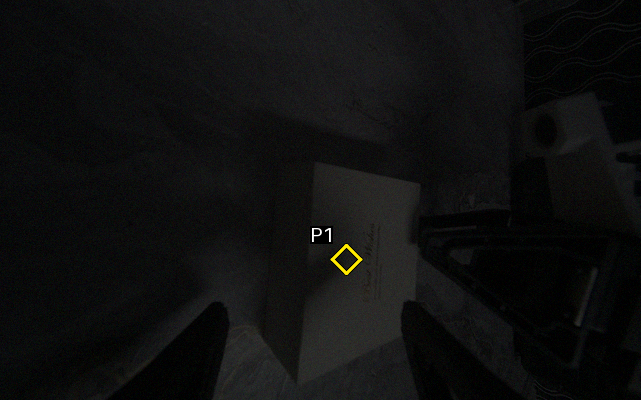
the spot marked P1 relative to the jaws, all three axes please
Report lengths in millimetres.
right 16mm, up 7mm, forward 24mm
